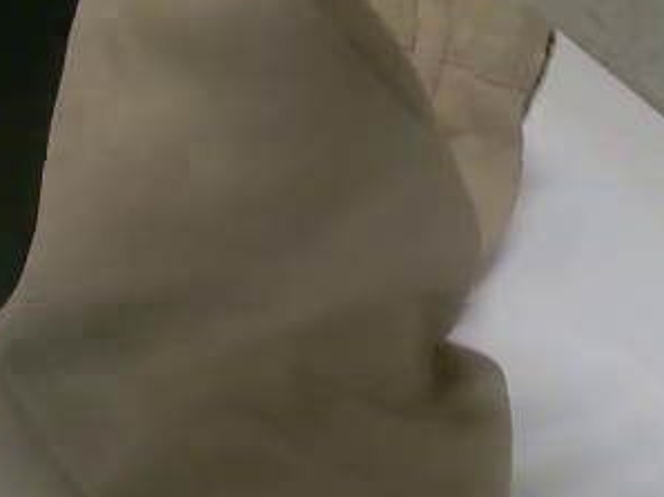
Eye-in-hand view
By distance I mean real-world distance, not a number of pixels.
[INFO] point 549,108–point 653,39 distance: 6.9in
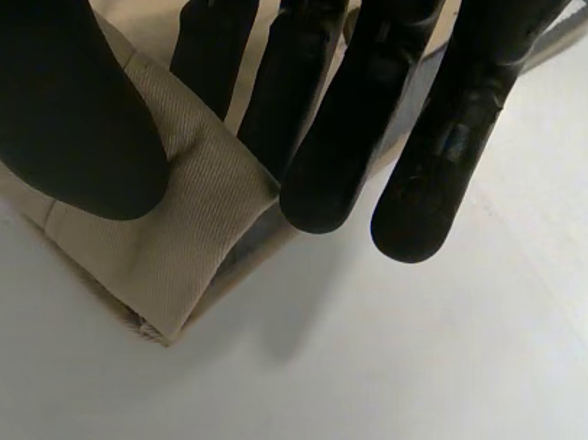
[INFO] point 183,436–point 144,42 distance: 4.8in
